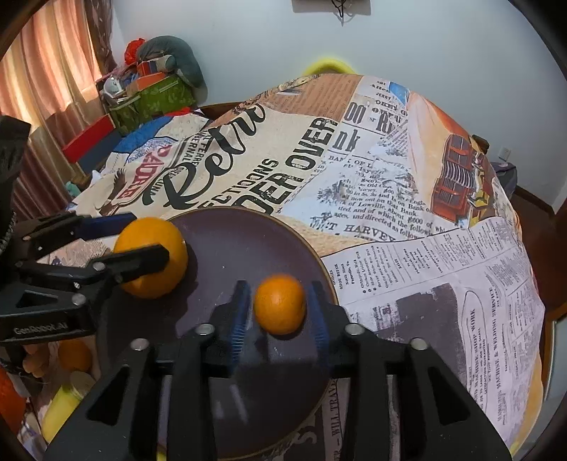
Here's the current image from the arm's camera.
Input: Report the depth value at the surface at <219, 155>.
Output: ~31.4cm.
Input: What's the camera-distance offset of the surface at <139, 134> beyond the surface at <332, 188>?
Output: ~49.7cm.
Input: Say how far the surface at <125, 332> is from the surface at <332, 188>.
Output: ~24.7cm.
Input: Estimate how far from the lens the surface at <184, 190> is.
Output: ~25.5cm.
